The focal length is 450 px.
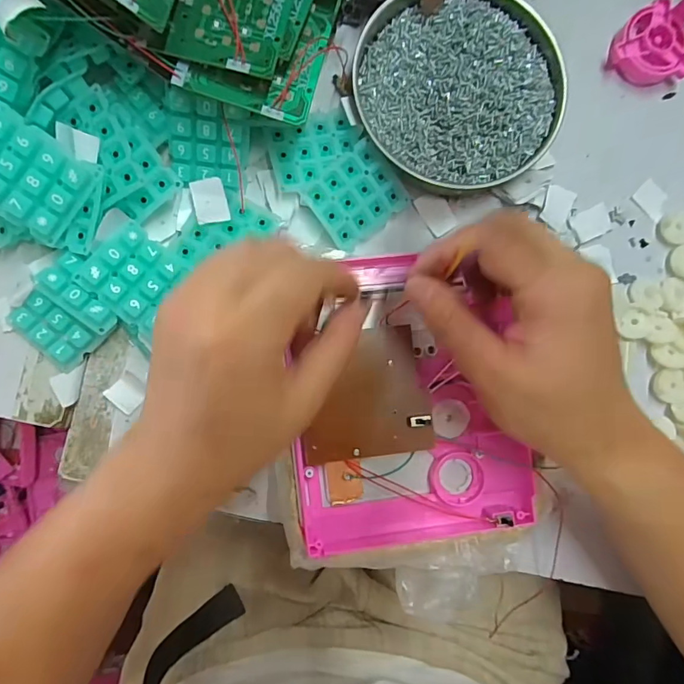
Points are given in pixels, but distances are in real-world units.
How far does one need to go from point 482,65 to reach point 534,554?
327 mm

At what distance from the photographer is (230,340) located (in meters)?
0.16

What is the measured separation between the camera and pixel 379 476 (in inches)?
10.26

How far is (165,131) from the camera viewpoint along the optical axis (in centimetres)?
28.1

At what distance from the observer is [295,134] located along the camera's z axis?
0.30m

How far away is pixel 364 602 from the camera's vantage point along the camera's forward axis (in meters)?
0.35

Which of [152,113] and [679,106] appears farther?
[679,106]

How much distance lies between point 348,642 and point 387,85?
394 mm

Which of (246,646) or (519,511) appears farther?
(246,646)

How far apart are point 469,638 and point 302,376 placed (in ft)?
0.91

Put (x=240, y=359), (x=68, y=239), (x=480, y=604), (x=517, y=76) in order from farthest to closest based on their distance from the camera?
(x=480, y=604), (x=517, y=76), (x=68, y=239), (x=240, y=359)

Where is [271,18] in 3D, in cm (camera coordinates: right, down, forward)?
(-3.8, -17.4, 24.8)

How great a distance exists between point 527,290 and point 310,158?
177 mm

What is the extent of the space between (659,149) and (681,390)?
0.17 m

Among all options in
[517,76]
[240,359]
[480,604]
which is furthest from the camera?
[480,604]

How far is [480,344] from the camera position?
0.20 m

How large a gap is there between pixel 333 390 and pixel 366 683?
19.9 cm

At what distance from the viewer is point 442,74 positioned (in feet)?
1.02

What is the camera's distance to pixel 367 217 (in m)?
0.30

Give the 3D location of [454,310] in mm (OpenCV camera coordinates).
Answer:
(50, -14, 204)

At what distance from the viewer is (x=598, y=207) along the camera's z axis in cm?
31.9

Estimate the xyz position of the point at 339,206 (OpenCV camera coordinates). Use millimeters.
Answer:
(-2, -86, 291)

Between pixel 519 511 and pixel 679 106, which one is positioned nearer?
pixel 519 511
